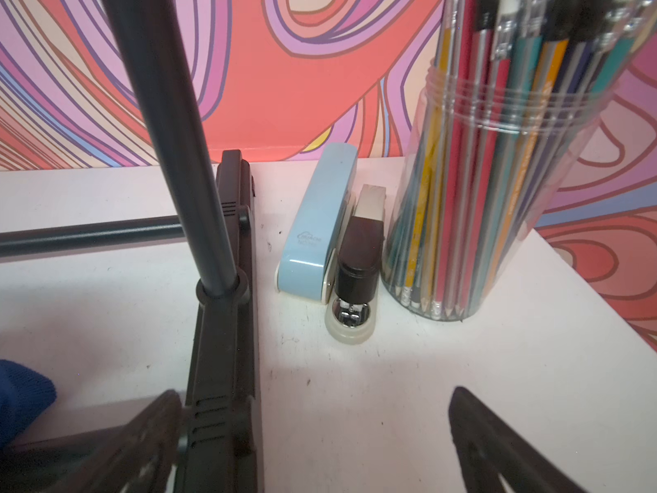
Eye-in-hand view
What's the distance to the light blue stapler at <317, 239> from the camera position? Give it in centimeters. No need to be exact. around 20 cm
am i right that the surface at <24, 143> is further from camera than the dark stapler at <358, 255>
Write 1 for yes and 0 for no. 1
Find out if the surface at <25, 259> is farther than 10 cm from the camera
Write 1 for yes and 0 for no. 1
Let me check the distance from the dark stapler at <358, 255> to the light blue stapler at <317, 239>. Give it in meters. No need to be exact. around 0.04 m
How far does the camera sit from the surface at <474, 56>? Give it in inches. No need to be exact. around 5 in
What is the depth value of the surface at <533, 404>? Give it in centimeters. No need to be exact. around 18 cm
